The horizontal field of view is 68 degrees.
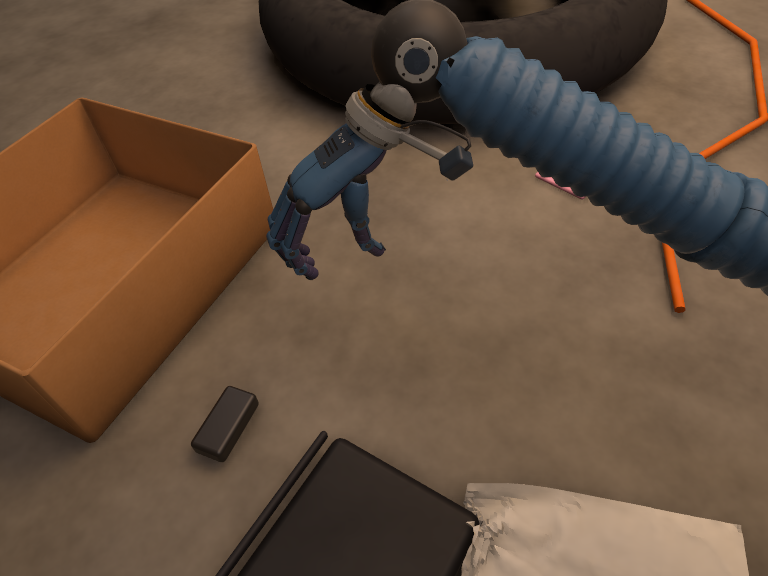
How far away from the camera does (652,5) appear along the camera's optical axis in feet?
4.784

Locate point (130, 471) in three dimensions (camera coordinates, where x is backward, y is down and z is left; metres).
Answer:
(-0.931, 0.298, 0.412)

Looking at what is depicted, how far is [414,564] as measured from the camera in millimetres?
784

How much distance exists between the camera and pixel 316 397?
1001 mm

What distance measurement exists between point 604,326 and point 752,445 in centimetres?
29.4

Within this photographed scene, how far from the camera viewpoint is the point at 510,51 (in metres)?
0.502

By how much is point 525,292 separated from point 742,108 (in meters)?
0.879

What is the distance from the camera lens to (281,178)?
1399mm

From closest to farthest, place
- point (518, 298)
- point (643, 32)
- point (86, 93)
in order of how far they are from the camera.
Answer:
point (518, 298) < point (643, 32) < point (86, 93)

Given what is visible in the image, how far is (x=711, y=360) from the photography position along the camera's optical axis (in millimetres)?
1006

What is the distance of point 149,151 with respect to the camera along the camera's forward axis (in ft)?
4.251

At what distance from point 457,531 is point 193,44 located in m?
1.719

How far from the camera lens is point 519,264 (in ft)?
3.857

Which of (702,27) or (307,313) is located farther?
(702,27)

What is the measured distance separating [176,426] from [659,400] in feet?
2.684

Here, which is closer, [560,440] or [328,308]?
[560,440]

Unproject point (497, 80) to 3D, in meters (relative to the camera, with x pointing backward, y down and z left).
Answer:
(-0.490, -0.177, -0.097)

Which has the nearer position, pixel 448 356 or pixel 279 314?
pixel 448 356

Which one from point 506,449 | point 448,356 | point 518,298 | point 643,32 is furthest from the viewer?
point 643,32

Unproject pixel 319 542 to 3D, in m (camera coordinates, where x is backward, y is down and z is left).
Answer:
(-0.810, 0.359, 0.091)

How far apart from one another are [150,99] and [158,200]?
48.3 centimetres

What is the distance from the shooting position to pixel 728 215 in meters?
0.525

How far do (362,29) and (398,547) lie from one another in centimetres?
114.7
